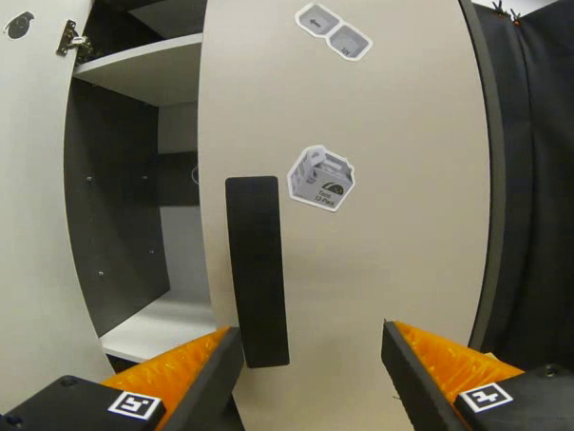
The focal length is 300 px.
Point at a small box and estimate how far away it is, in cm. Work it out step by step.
Pixel: (323, 172)
Edges: (295, 164), (346, 194)
Size in pixels = √((346 − 295)² + (194 − 164)²) = 59 px
Actual size ≈ 5.0 cm
Distance = focal length × actual size ÷ size in pixels = 300 × 5.0 ÷ 59 = 25.4 cm
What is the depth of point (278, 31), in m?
0.24
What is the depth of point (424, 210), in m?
0.25
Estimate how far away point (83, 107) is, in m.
0.34
